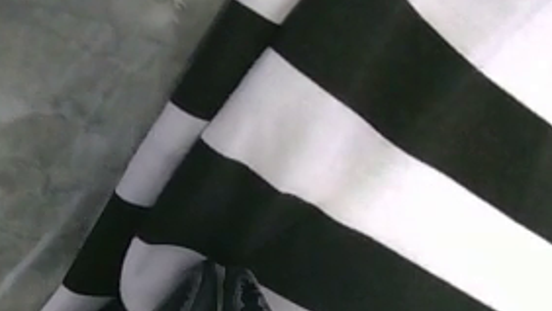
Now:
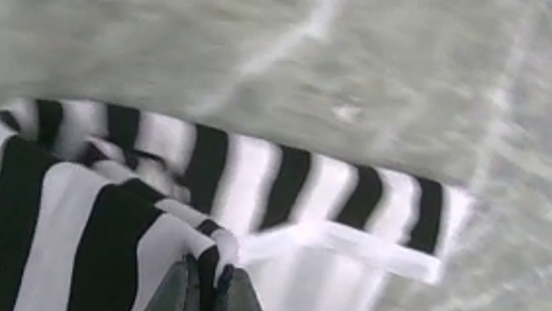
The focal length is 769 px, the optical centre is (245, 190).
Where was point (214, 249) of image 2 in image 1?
moved
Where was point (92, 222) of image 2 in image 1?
moved
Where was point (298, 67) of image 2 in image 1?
out of view
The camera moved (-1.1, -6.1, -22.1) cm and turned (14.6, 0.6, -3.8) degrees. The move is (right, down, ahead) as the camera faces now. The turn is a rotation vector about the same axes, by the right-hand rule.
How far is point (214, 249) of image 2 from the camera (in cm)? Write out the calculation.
Match in image 1: it moved, so can't triangulate
Estimated depth ≈ 15.1 cm
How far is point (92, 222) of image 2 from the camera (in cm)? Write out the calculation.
Match in image 1: it moved, so can't triangulate
Estimated depth ≈ 19.0 cm
